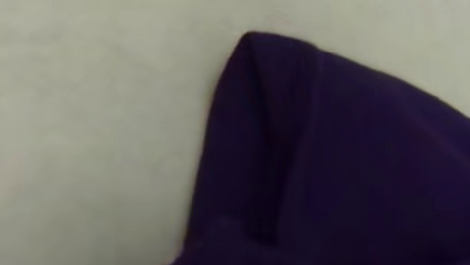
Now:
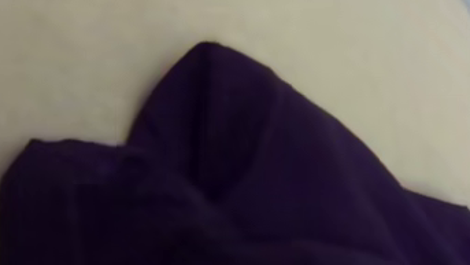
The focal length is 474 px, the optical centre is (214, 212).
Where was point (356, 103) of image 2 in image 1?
[429, 65]
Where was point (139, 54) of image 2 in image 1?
[206, 61]
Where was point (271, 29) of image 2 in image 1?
[324, 17]
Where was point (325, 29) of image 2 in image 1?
[378, 6]
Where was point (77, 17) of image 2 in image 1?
[148, 43]
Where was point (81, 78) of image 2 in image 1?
[162, 88]
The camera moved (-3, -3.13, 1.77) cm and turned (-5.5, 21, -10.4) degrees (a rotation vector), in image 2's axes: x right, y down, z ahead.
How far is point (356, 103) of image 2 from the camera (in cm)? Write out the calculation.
In image 1: (429, 65)
Lens distortion: too large to triangulate
Depth by eye ≈ 22.5 cm
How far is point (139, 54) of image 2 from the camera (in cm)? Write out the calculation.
In image 1: (206, 61)
Lens distortion: too large to triangulate
Depth by eye ≈ 14.7 cm
